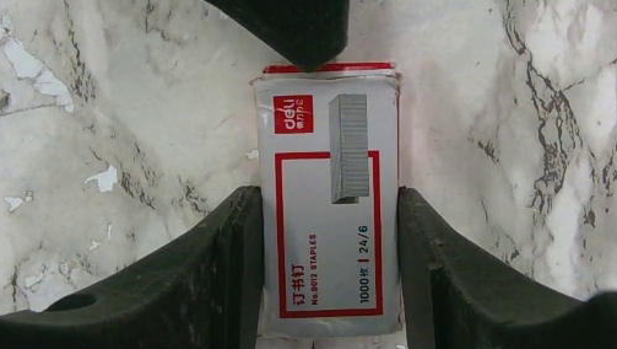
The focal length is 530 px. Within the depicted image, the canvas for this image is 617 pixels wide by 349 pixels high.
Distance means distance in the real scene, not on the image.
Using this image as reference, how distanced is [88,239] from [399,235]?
0.09m

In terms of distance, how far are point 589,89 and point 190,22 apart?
0.12m

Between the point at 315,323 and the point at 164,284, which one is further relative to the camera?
the point at 315,323

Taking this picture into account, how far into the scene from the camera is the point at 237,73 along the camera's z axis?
0.500ft

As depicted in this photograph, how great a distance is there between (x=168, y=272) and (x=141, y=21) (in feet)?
0.29

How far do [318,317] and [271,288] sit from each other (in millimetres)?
15

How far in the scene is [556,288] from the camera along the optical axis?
0.505 ft

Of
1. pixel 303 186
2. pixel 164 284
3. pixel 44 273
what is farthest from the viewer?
pixel 44 273

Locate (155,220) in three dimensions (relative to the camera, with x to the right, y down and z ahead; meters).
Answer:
(-0.044, 0.013, 0.159)

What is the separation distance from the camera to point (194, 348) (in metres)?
0.08

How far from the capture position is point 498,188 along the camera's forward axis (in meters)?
0.15

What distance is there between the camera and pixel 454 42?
0.15m

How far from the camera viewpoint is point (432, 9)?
14.6 centimetres

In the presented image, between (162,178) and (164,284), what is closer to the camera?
(164,284)

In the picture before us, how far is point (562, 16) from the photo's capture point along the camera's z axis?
0.14 m

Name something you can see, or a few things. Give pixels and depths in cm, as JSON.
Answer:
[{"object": "staples", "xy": [329, 203], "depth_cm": 13.9}]

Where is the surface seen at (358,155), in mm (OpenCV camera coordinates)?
(13, -5, 137)

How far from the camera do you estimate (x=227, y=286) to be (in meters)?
0.10
